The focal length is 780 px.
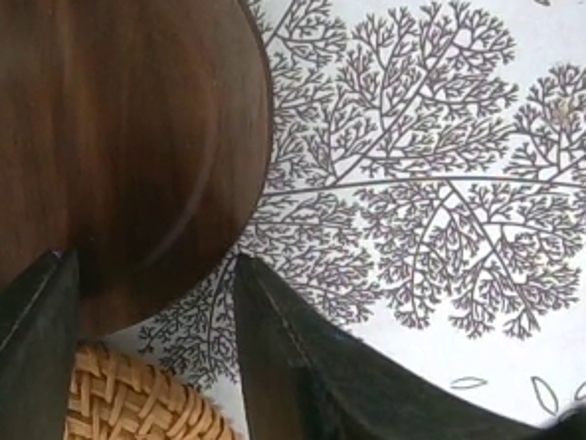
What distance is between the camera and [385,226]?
0.16m

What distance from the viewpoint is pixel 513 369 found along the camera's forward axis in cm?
17.8

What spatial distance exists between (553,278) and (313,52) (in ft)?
0.23

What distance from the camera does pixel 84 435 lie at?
0.16m

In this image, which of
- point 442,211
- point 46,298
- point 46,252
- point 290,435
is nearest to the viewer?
point 290,435

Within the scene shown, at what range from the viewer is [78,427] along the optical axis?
16.1 cm

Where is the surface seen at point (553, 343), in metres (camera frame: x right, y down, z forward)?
(0.054, 0.026, 0.177)

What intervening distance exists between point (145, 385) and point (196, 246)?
1.35 inches

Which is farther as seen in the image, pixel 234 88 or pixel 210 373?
pixel 210 373

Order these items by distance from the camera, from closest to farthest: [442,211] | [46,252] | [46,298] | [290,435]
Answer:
[290,435]
[46,298]
[46,252]
[442,211]

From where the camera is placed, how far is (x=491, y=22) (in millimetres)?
148

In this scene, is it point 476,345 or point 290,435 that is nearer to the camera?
point 290,435

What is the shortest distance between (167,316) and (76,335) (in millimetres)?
20

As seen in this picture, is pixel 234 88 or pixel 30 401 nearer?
pixel 30 401

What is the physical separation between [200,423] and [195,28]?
0.269ft

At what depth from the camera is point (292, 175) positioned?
15.3 cm

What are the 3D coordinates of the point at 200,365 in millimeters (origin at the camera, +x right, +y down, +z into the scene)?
(-20, 31, 167)

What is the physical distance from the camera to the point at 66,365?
0.437 ft

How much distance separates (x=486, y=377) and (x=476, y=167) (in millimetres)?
48

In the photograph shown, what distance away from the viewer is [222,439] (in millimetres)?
168

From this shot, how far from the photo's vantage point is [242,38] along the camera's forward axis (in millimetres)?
136

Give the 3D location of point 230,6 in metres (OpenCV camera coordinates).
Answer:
(-0.011, -0.037, 0.134)

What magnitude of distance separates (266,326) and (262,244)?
4.8cm
